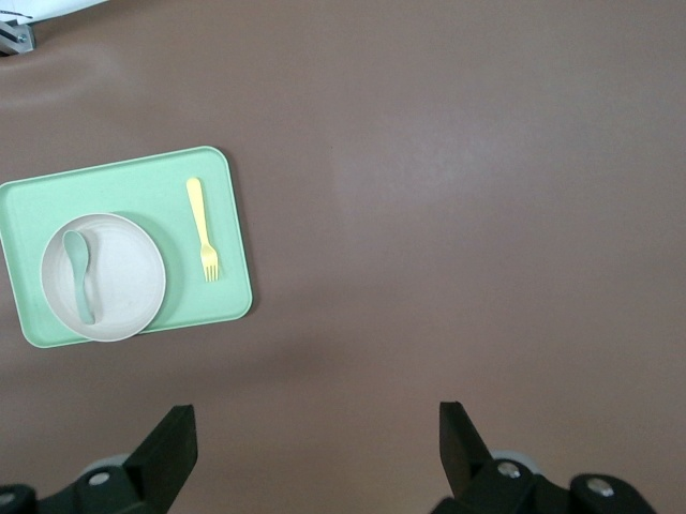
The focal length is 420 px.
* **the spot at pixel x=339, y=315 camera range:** 63.7 cm.
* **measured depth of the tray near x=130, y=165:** 62.9 cm.
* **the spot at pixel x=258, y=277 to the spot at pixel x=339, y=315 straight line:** 13.6 cm.
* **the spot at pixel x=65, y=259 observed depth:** 64.3 cm.
